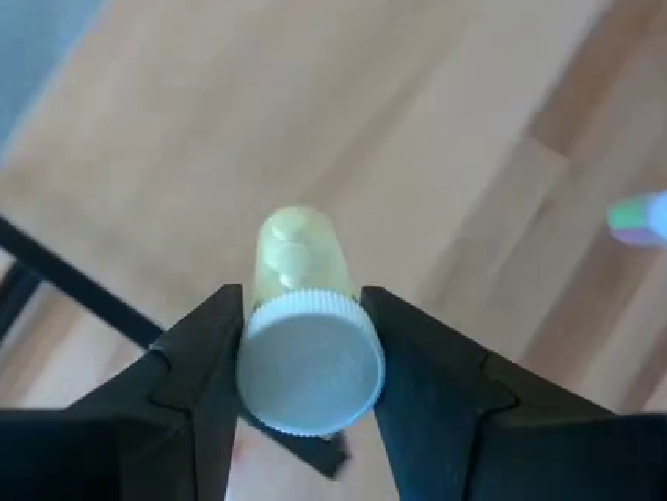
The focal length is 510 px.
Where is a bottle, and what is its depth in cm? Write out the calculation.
Position in the image: (311, 362)
Edges: (252, 312), (375, 333)
Size in pixels = √((375 − 252)² + (333 − 312)²) = 125 px
Actual size ≈ 2.1 cm
Depth = focal length × actual size / size in pixels = 510 × 2.1 / 125 = 8.6 cm
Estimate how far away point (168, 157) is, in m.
0.236
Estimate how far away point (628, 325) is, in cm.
35.4
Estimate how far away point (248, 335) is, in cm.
8.6
